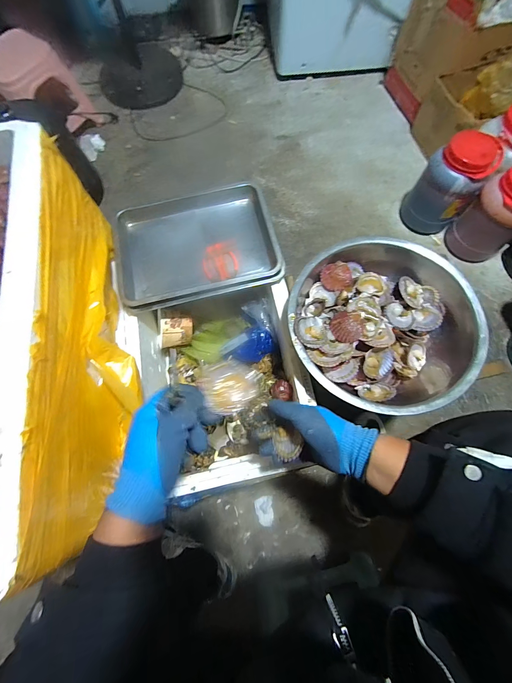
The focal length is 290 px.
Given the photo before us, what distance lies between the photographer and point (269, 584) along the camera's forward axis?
699 millimetres

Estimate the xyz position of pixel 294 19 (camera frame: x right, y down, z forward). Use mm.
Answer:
(153, -1278, 1155)

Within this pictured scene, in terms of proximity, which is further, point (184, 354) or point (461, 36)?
point (461, 36)

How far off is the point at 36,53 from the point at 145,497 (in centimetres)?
152.1

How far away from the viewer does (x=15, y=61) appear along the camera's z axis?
991 mm

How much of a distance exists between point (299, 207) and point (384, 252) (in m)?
0.492

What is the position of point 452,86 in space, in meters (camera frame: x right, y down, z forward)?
(0.728, -0.942, 1.075)

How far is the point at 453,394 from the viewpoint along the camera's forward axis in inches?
20.57

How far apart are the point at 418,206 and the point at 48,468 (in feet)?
3.993

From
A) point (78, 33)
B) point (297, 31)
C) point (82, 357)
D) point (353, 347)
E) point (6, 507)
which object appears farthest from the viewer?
point (78, 33)

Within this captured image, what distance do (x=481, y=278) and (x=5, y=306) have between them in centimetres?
127.8

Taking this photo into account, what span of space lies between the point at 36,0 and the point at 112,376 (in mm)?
1693

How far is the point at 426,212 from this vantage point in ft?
3.285

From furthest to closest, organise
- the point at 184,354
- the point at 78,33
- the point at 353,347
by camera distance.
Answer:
the point at 78,33, the point at 184,354, the point at 353,347

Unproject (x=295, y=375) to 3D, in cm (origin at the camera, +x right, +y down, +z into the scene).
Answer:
(8.6, 7.4, 62.7)

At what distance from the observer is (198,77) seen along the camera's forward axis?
4.473 ft

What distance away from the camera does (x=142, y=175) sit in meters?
1.183

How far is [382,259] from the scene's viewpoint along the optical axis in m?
0.761

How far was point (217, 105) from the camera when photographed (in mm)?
1303

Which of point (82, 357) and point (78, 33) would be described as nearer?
point (82, 357)

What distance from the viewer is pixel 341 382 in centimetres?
59.9

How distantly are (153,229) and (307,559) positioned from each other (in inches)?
36.89
